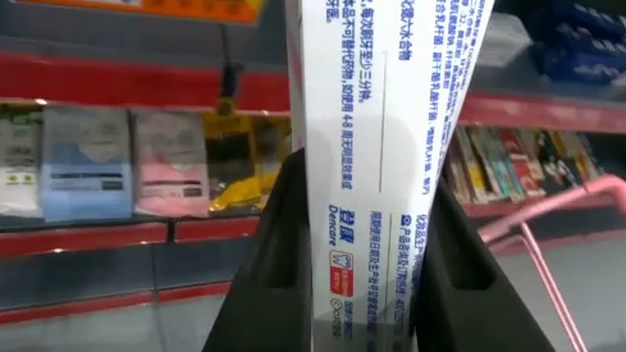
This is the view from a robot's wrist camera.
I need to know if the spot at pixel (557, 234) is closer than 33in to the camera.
no
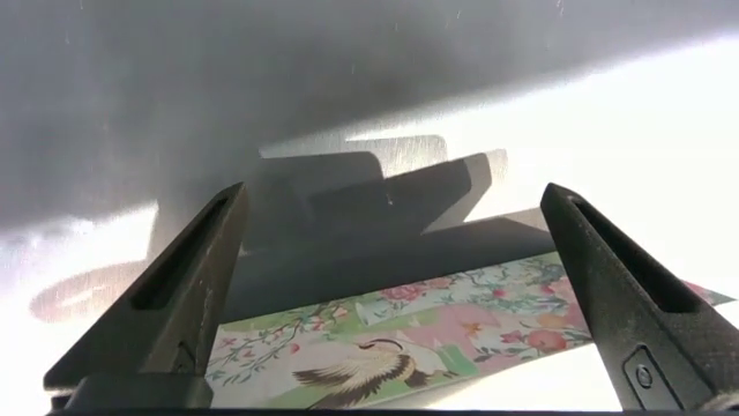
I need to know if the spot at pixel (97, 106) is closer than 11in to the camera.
yes
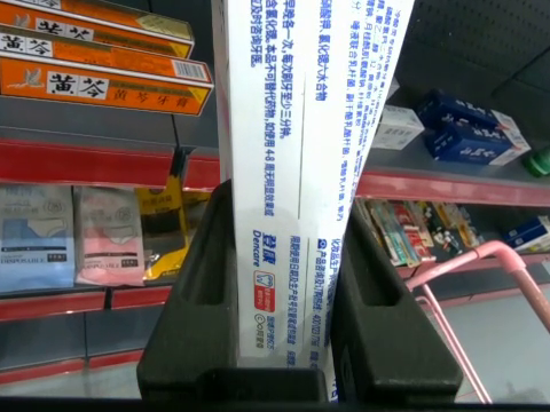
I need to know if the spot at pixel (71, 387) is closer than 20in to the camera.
no
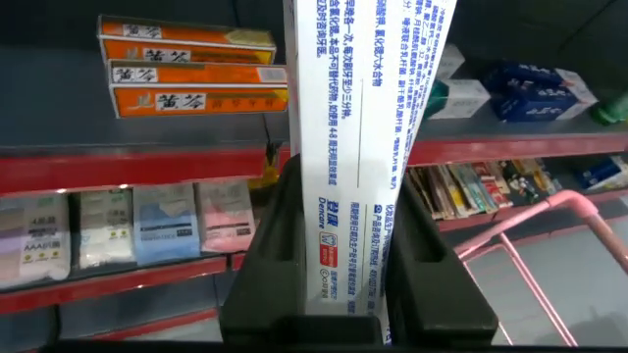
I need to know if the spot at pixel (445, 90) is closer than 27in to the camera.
yes
